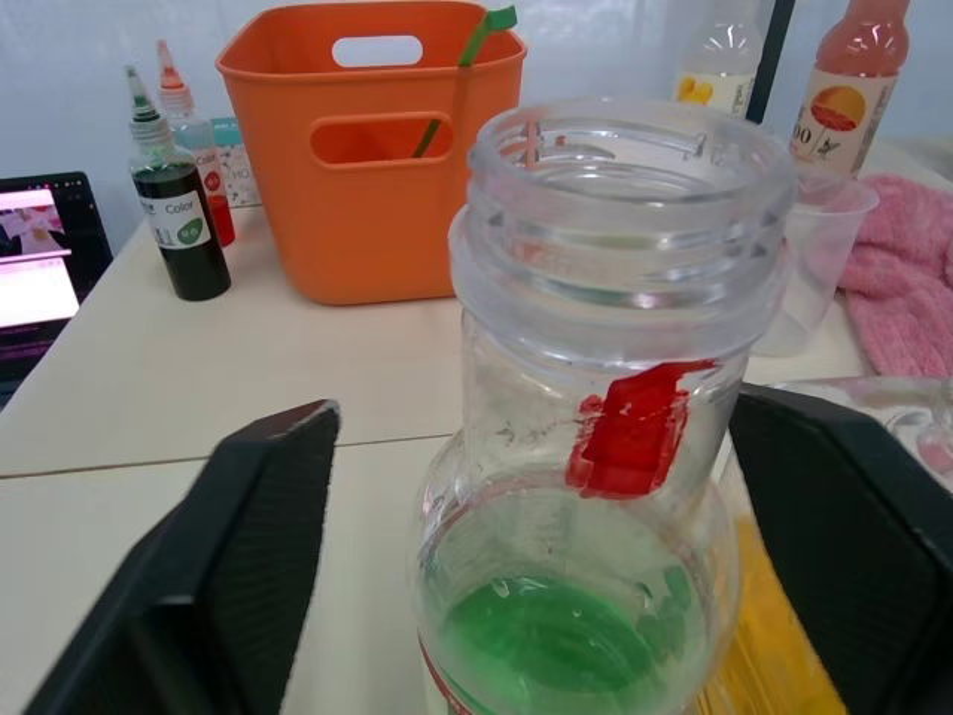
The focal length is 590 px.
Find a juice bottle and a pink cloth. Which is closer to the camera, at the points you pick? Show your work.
Juice bottle: at (861, 55), depth ≈ 43.4 cm
Pink cloth: at (898, 274), depth ≈ 36.2 cm
Compare the depths: 36.2 < 43.4
Answer: pink cloth
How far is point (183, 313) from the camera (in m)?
0.40
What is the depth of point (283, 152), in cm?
32.7
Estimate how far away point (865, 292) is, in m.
0.37
